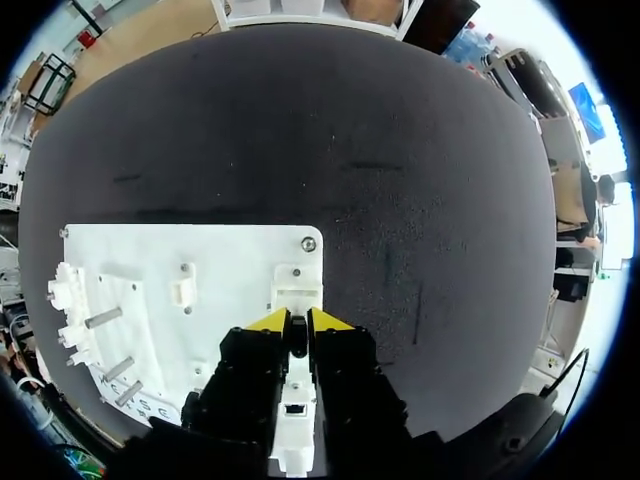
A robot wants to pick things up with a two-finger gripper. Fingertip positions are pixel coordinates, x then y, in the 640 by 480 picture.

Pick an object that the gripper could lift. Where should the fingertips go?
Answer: [[167, 289], [204, 293]]

